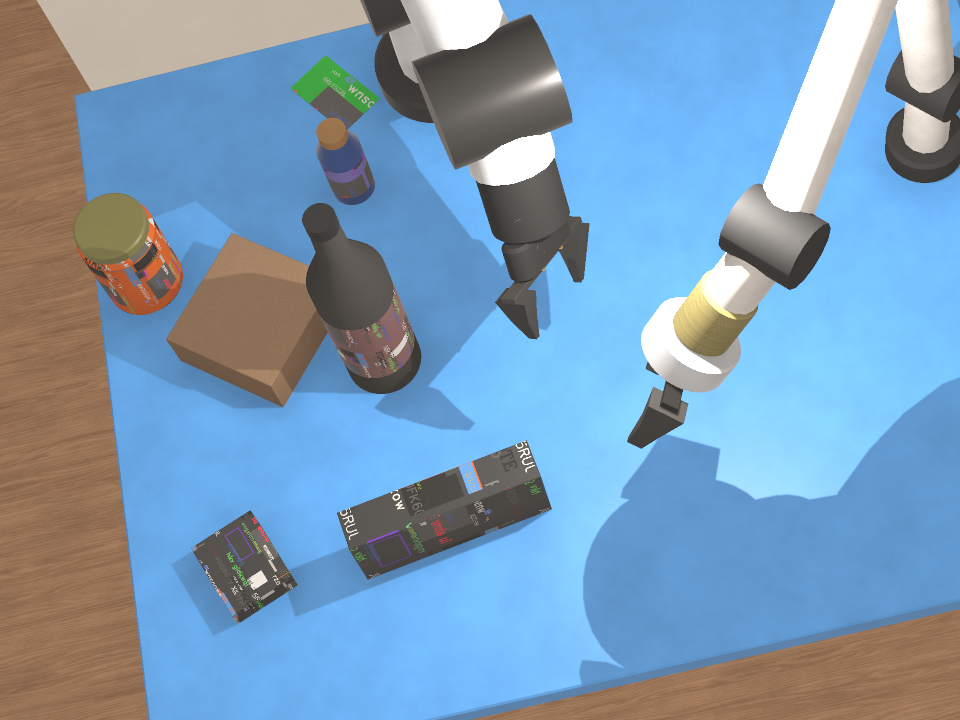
Q: Figure out whether the spot at (539, 241) or the card at (335, 92) is nearer the camera.
A: the spot at (539, 241)
Q: Who's closer to the camera, the spot at (79, 268) or the box at (251, 321)?
A: the box at (251, 321)
Q: How far is the card at (335, 92) from the box at (251, 321) in m? A rough figure will do.
A: 0.3 metres
Q: does the spot at (504, 485) sit further than 1 metre away from the lens
A: yes
